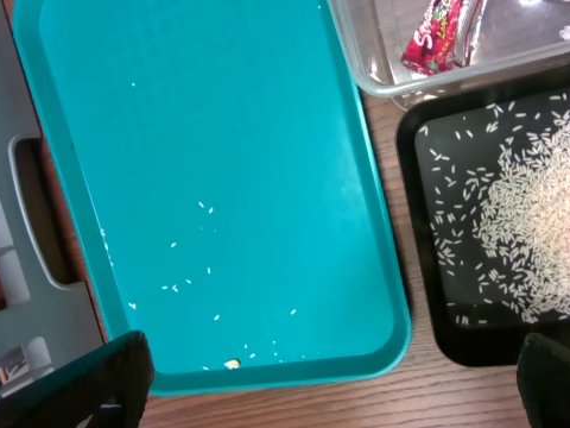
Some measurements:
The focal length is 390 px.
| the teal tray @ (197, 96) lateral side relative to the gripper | Left. |
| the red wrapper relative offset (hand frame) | 2.5 in right, 2.3 in up, 8.3 in forward. |
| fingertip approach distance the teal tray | 10.7 in. |
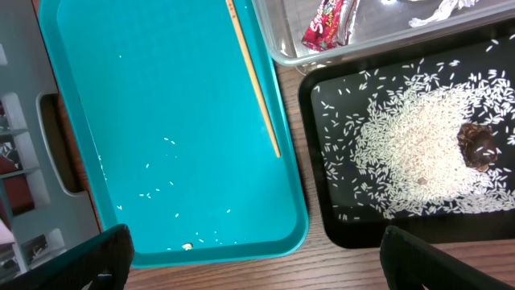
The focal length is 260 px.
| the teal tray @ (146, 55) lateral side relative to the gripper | Left. |
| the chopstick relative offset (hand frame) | 0.9 in left, 2.8 in up, 10.0 in forward. |
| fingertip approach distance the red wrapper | 8.3 in. |
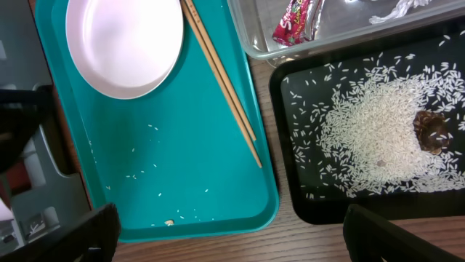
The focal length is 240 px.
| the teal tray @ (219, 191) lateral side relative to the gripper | Left. |
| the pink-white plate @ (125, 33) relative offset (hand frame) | 6.0 in left, 2.3 in up, 11.3 in forward. |
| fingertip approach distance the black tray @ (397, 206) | 5.4 in. |
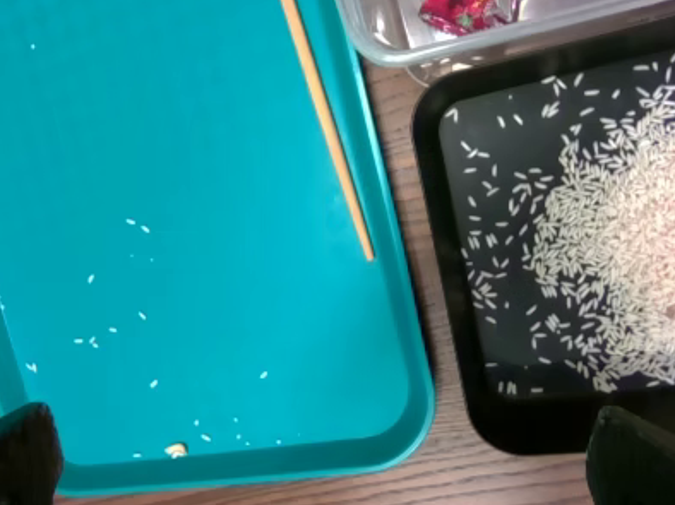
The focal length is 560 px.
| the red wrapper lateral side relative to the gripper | Right. |
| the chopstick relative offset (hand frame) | 0.6 in left, 1.9 in up, 9.7 in forward. |
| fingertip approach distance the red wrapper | 8.3 in. |
